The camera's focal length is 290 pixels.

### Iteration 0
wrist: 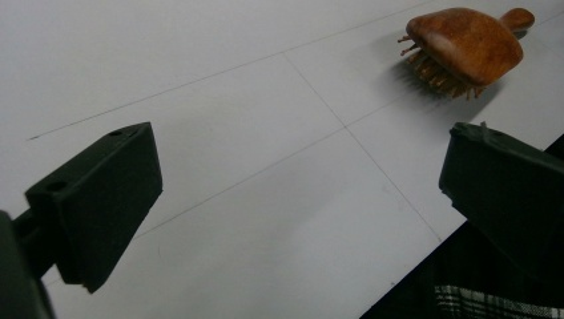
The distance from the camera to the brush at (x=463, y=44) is 221 millimeters.
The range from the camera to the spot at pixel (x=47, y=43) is 222 millimeters.
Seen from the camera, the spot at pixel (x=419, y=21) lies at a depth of 232 millimeters.
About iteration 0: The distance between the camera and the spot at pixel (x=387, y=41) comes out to 295 millimeters.

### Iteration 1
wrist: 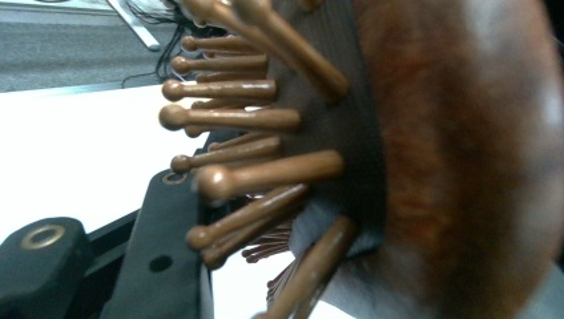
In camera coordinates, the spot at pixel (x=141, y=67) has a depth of 1442 millimeters.
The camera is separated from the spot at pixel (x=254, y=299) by 305 millimeters.
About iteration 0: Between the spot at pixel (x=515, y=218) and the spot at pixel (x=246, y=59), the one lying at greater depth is the spot at pixel (x=246, y=59).
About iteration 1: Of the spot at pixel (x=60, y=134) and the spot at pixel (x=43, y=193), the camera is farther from the spot at pixel (x=60, y=134).
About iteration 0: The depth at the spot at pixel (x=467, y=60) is 214 millimeters.
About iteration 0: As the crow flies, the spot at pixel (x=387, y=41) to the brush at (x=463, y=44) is 87 millimeters.
